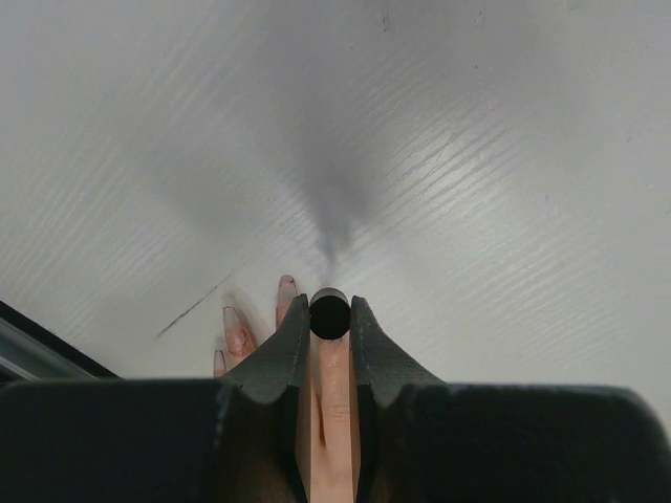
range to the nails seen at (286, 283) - 18cm.
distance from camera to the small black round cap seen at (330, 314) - 12cm.
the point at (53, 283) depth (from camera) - 19cm.
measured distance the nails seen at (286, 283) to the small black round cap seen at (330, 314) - 6cm.
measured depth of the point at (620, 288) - 17cm.
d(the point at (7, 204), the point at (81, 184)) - 4cm.
